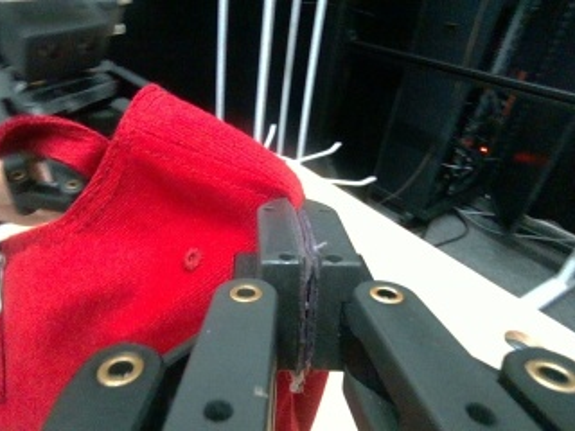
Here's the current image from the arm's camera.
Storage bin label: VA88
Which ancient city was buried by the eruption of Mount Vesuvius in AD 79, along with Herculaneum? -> Pompeii
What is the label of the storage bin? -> VA88
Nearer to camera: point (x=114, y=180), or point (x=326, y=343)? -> point (x=326, y=343)
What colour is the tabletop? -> White
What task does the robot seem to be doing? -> Handling a red garment or cloth
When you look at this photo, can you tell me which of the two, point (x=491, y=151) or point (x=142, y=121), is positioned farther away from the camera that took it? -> point (x=491, y=151)
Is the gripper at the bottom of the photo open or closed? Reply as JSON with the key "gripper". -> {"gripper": "closed"}
